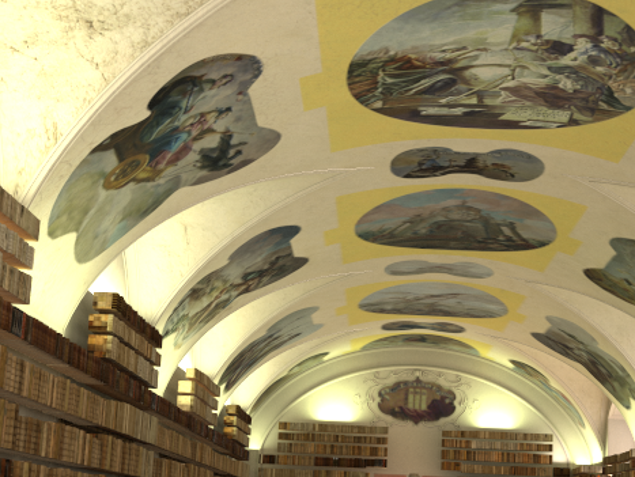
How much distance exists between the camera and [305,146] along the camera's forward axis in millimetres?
17293

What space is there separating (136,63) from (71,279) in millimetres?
4111

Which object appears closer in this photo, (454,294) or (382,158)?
(382,158)

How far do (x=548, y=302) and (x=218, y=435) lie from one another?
27.3 ft

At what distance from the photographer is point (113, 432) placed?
17586 mm

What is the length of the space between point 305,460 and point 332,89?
23.0 metres

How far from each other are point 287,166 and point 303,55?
398cm

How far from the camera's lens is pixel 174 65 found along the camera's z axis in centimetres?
1303

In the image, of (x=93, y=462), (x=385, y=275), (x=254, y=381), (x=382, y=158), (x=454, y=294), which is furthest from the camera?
(x=254, y=381)

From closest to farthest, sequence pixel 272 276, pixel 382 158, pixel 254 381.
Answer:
pixel 382 158 → pixel 272 276 → pixel 254 381

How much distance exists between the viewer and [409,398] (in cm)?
3780

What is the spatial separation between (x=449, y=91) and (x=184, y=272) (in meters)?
6.54

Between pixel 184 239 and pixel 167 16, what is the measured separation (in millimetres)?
8297

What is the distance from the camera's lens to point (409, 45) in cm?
1440

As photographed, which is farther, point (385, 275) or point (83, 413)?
point (385, 275)

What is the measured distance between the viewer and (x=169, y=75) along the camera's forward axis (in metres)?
13.2

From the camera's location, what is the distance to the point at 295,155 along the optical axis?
1757 centimetres

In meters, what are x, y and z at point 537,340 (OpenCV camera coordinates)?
(5.89, 2.73, 32.00)

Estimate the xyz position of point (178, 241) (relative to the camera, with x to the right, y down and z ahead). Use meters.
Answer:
(-2.31, 0.05, 20.20)

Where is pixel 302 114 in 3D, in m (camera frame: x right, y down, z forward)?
(-0.20, -1.63, 16.03)

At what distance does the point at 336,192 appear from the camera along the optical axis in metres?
20.0

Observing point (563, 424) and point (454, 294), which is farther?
point (563, 424)

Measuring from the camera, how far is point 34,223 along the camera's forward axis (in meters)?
12.7
